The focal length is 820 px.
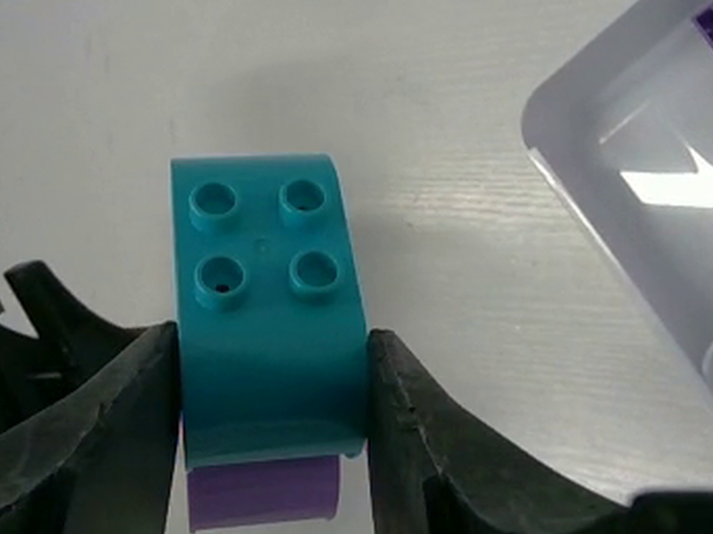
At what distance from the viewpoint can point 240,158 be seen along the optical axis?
163 mm

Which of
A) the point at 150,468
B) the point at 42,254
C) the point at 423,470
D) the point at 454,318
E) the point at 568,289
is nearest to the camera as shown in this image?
the point at 423,470

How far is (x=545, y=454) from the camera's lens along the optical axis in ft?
1.124

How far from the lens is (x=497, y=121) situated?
0.358 metres

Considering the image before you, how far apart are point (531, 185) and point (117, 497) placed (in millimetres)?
280

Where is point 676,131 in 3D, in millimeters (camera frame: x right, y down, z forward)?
(120, -51, 313)

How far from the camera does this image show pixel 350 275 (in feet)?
0.481

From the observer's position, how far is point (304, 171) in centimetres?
16.1

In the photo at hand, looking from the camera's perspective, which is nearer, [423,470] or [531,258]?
[423,470]

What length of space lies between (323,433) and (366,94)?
0.937ft

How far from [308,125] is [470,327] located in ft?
0.457

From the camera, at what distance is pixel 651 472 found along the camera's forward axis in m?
0.316

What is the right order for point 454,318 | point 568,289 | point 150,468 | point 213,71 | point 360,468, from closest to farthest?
point 150,468
point 568,289
point 454,318
point 360,468
point 213,71

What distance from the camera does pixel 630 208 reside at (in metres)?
0.321

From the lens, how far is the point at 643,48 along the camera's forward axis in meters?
0.314

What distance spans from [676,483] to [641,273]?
0.269 feet

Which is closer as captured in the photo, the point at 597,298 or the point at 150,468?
the point at 150,468

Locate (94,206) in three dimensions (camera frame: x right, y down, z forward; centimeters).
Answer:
(-17.8, -4.1, 54.2)

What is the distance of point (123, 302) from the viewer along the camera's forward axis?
1.702ft

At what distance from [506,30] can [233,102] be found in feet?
0.560

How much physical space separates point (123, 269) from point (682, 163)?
1.133 feet

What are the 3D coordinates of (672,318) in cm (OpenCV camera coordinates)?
(10.6, 1.7, 28.3)

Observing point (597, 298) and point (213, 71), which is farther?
point (213, 71)
